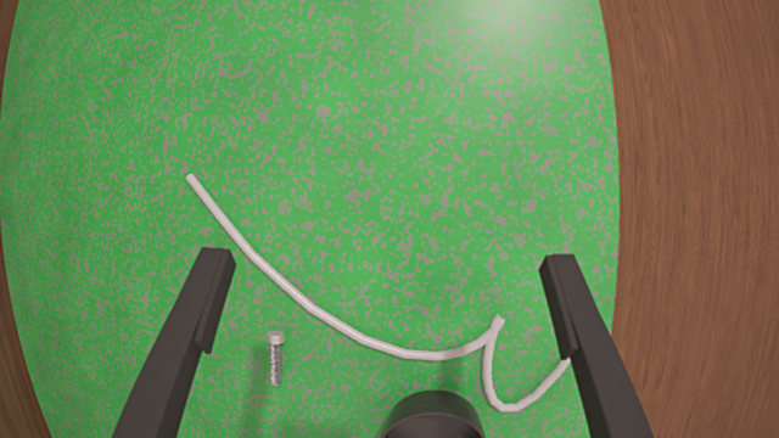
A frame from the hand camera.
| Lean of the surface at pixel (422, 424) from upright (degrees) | 90 |
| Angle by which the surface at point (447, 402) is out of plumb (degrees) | 4 |
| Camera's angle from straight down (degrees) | 8 |
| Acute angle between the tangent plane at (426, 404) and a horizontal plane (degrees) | 87 |
